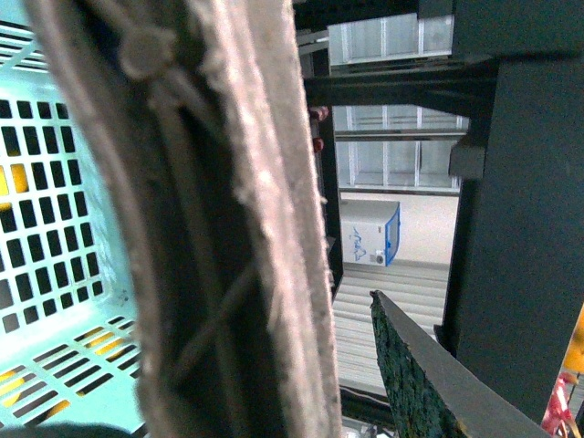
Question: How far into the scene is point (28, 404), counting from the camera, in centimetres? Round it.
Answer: Roughly 26 cm.

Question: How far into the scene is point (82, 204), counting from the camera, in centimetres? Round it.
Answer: Roughly 33 cm.

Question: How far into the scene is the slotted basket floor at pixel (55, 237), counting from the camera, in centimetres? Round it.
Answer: Roughly 32 cm.

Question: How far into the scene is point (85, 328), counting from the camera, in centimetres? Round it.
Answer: Roughly 33 cm.

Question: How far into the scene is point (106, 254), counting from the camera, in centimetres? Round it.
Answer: Roughly 36 cm.

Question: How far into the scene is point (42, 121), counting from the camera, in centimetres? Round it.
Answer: Roughly 29 cm.

